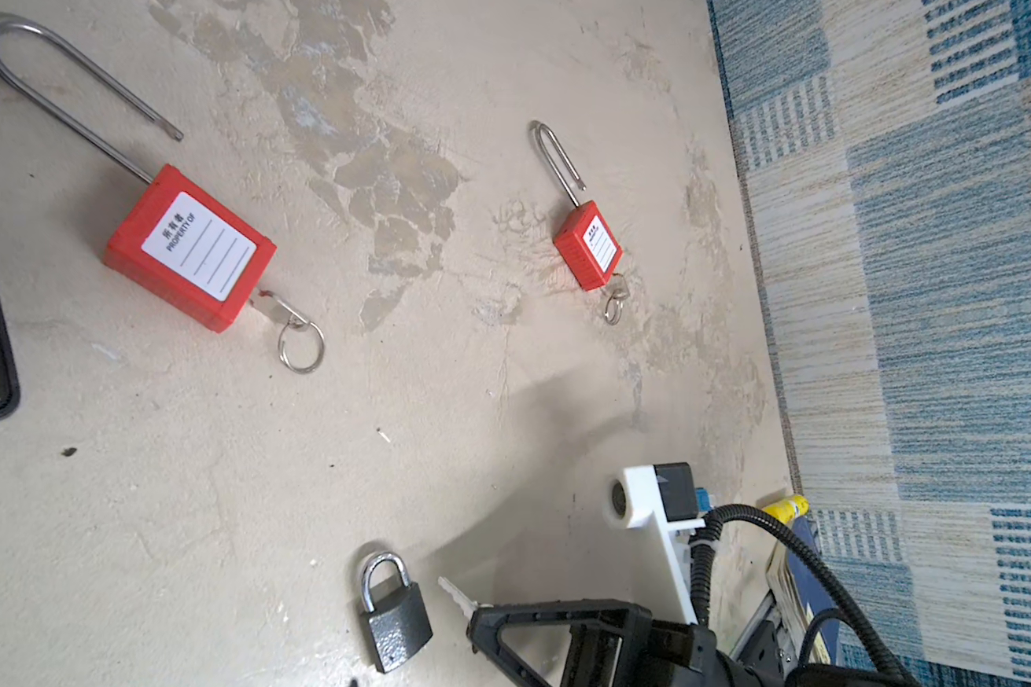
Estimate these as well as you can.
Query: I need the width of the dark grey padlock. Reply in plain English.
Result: It measures about 2.8cm.
